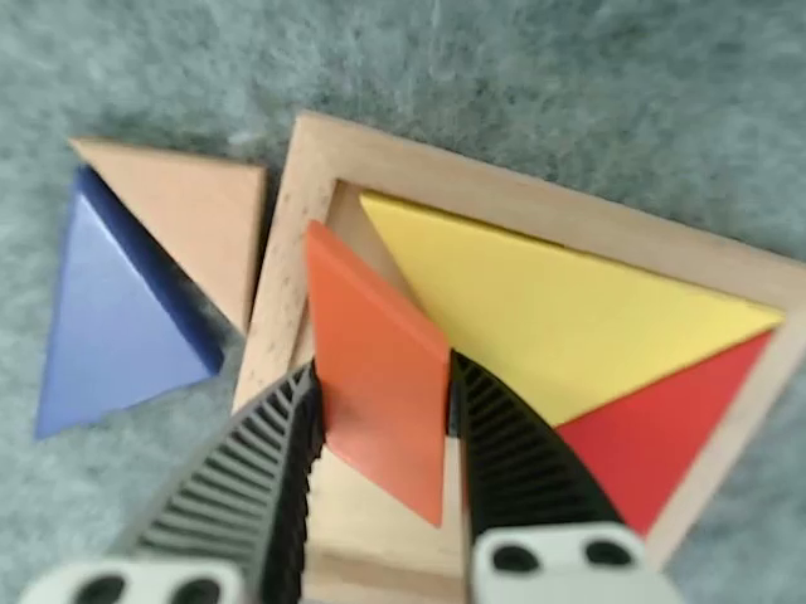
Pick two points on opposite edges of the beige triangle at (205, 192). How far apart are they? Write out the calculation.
Physical span ≈ 2.2 cm
Opposite edges: (156, 238), (238, 163)
Apparent span = sqrt((238 - 156)^2 + (238 - 163)^2) = 111 px
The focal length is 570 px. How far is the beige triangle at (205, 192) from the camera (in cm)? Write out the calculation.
Depth = focal length * physical span / apparent span = 570 * 2.2 / 111 = 11.3 cm
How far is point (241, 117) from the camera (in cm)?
10.5
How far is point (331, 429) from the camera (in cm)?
11.9
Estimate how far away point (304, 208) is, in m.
0.108
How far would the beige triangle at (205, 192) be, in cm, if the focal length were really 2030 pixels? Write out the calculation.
Depth = focal length * physical span / apparent span = 2030 * 2.2 / 111 = 40.2 cm
